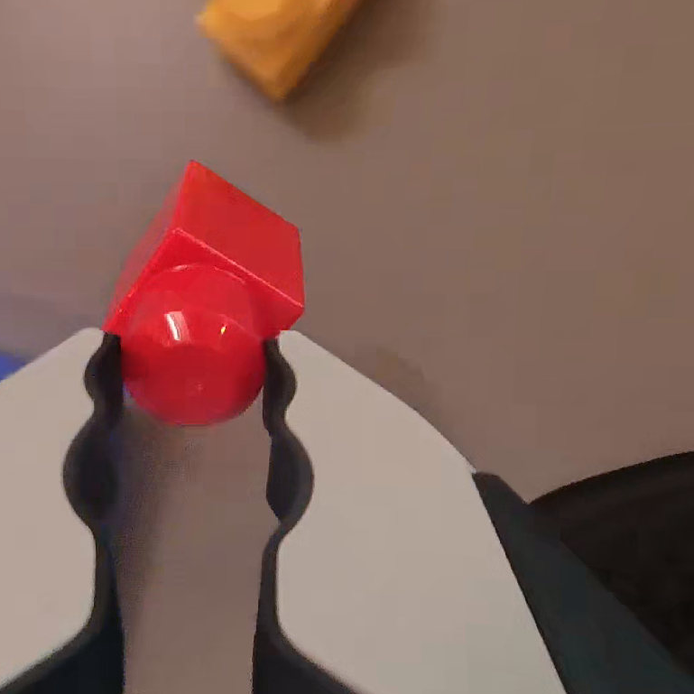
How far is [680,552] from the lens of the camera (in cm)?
28.6

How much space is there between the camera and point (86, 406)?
0.099 m

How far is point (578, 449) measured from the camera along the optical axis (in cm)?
29.8

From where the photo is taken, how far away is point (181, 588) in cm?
30.3

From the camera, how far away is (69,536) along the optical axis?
3.00 inches

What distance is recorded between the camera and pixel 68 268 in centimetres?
28.4

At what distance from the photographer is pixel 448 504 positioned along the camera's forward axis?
0.092 metres

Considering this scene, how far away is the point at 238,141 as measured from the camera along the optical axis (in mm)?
280

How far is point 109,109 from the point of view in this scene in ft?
0.907
